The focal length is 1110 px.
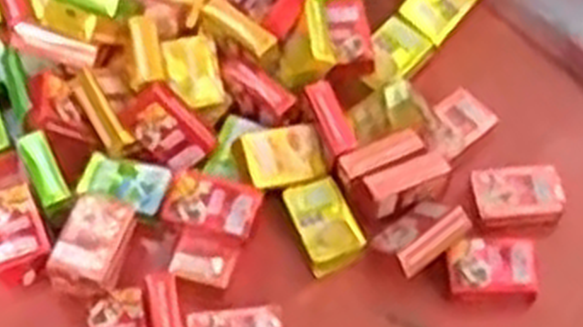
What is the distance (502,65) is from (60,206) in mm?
143

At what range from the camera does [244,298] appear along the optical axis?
30.8 cm

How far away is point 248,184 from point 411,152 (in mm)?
48

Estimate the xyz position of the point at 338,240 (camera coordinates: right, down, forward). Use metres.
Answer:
(0.013, 0.022, 0.310)

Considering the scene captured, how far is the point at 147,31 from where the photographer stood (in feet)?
1.10

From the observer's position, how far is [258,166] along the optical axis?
31.5 centimetres

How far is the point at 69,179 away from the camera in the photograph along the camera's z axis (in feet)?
1.07

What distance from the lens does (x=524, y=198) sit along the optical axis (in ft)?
1.05

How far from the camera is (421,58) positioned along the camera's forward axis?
35.0 cm

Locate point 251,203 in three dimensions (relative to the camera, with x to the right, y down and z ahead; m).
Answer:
(-0.011, 0.011, 0.308)

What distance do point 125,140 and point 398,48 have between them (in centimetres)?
9.0

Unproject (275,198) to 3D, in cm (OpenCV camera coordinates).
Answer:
(-0.5, 1.0, 31.6)

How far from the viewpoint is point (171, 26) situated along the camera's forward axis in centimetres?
34.2

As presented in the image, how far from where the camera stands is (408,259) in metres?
0.30

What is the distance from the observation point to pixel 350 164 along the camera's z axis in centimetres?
31.4

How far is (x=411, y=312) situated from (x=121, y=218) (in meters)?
0.09

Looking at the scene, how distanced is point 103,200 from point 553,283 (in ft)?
0.42

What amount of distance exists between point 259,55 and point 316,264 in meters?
0.07
